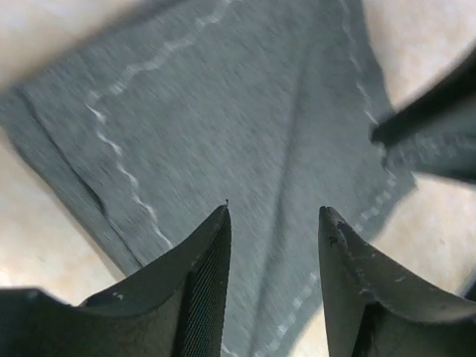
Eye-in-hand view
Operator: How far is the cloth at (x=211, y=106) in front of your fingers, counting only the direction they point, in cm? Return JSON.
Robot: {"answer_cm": 10.7}
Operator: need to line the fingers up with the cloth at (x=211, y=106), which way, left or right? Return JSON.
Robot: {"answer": "left"}
